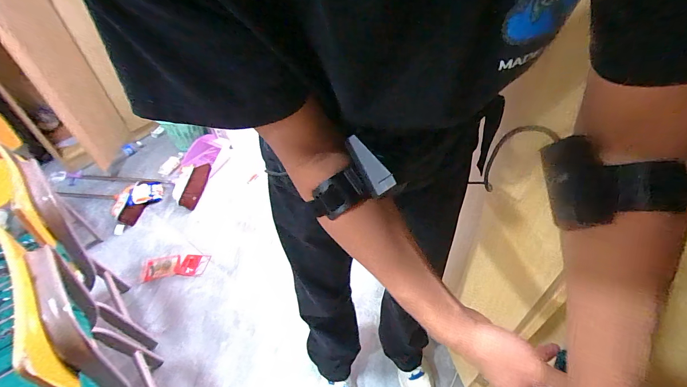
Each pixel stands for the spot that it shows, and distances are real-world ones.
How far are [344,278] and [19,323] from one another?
1.922ft

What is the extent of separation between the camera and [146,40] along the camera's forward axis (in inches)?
9.06

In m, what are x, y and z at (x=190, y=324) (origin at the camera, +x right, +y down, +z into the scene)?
(-0.562, 0.480, 1.166)

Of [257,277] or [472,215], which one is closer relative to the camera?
[472,215]

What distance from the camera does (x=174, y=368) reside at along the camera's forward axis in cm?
105.9

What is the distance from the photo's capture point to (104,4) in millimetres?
214

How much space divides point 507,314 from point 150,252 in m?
1.37

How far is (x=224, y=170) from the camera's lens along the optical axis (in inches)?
67.31

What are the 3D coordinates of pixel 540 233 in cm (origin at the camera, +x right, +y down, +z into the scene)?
(31.5, 6.5, 50.8)

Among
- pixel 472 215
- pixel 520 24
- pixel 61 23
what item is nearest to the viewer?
pixel 520 24

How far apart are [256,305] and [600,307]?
1193mm

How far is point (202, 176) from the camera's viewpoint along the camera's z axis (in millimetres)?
1659

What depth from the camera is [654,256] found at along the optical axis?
0.23 m

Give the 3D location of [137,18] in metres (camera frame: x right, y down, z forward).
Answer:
(-0.138, -0.118, 0.214)

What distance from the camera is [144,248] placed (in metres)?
1.39

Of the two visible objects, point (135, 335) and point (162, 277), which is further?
point (162, 277)

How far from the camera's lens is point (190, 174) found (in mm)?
1666

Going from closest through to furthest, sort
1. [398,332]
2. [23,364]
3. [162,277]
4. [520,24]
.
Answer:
[520,24], [23,364], [398,332], [162,277]

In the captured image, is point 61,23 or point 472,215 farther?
point 61,23

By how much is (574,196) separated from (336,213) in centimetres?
20.0

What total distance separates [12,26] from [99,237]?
34.52 inches

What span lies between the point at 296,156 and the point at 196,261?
1.23 metres

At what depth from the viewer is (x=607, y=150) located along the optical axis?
245mm
